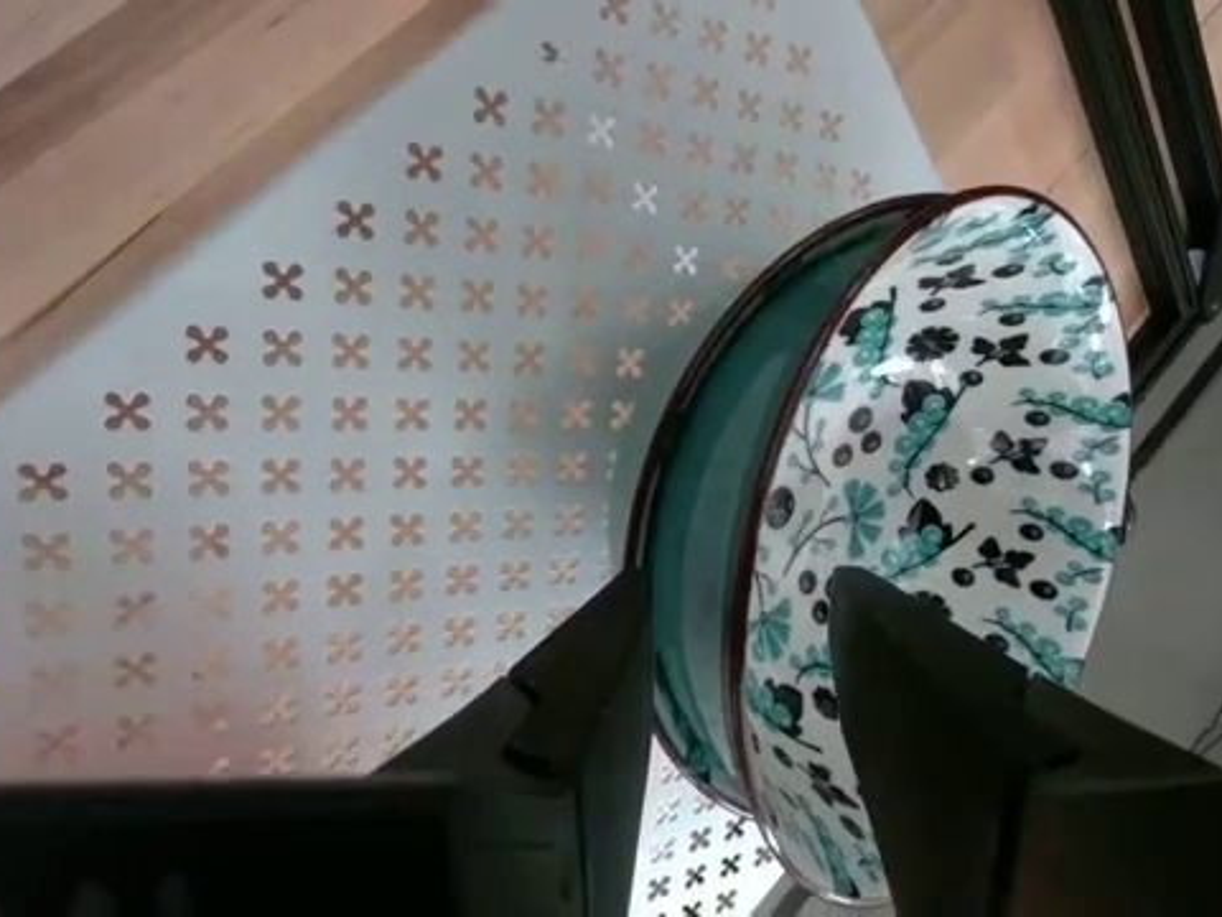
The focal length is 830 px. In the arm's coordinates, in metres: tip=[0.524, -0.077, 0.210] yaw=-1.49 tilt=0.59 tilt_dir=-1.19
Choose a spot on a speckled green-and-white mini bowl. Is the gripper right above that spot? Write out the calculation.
Speckled green-and-white mini bowl: at (961, 436)
Going straight down, the gripper lands at: (530, 492)
Gap right in the image ~ 0.090 m
Gap up in the image ~ 0.008 m
Image right, in the arm's axes = (cos(yaw), sin(yaw)) = (cos(-1.49), sin(-1.49)) = (0.081, -0.997)
Image up, in the arm's axes = (-sin(yaw), cos(yaw)) = (0.997, 0.081)
Move = gap right * image right + gap up * image up = 0.090 * (0.081, -0.997) + 0.008 * (0.997, 0.081) = (0.015, -0.089) m
Target = tip + move = (0.524, -0.077) + (0.015, -0.089) = (0.539, -0.166) m
Length of the move = sqrt(0.015**2 + (-0.089)**2) = 0.090 m
Lined up (within 0.02 m)? 0.090 >= 0.02, so no
